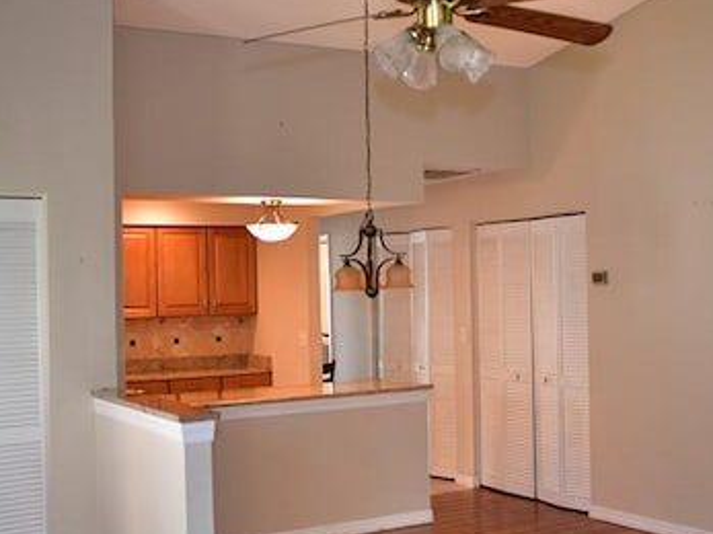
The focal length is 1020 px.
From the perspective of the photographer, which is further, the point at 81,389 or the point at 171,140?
the point at 171,140

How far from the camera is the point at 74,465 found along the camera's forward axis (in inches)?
207

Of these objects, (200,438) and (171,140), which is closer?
(200,438)

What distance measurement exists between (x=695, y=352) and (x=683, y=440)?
0.56 m

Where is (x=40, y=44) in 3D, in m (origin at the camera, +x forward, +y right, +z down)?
(5.21, -1.55, -1.10)

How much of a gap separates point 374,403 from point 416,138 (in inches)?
72.4

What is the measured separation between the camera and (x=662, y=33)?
6.17 m

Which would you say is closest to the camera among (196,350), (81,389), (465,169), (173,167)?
(81,389)

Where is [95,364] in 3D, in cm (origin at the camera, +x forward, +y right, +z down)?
(532, -132, 50)

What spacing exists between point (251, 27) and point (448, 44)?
382cm

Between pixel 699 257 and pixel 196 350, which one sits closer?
pixel 699 257

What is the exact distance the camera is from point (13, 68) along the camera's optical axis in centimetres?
516

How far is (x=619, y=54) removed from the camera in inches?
258

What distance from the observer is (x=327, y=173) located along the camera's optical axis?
265 inches

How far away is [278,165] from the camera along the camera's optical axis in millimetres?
6566

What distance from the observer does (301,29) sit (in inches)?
229

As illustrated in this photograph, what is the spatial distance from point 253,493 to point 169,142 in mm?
2198

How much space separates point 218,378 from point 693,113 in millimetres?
4723

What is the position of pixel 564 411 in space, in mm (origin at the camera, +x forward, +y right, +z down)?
(7199, 1491, 1042)

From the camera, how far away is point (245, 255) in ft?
29.6

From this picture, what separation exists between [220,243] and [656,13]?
14.0 feet

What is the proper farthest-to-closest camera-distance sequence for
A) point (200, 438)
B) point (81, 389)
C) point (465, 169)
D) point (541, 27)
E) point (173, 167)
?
point (465, 169) → point (173, 167) → point (81, 389) → point (200, 438) → point (541, 27)

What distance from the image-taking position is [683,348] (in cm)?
608
